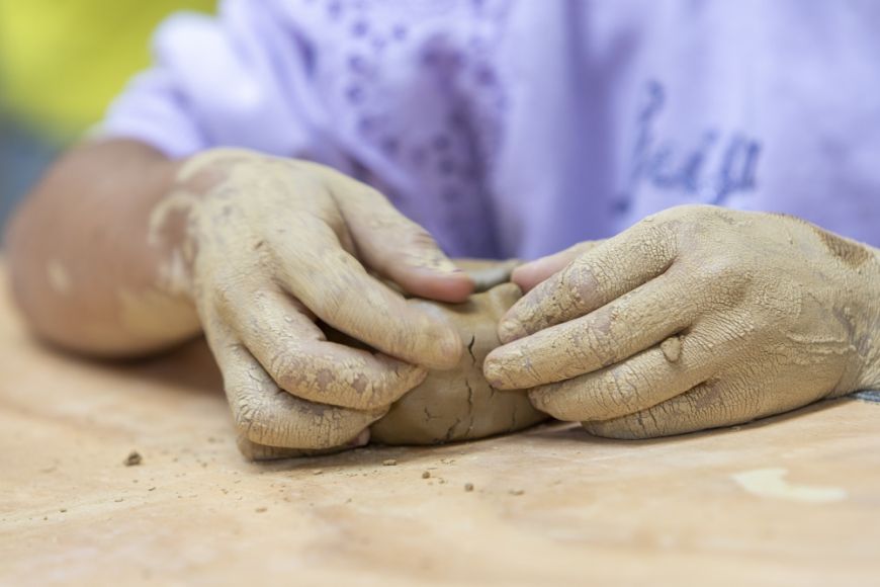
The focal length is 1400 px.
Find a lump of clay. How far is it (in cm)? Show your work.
Location: (461, 385)
Edge pixels: (429, 443), (514, 285)
Apparent span = √((514 − 429)² + (443 − 285)²) = 179 px
Real span ≈ 5.5 cm
Distance = focal length × real span / apparent span = 1400 × 5.5 / 179 = 43.0 cm
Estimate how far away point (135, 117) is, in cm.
62.4
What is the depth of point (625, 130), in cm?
57.3
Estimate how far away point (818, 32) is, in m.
0.52
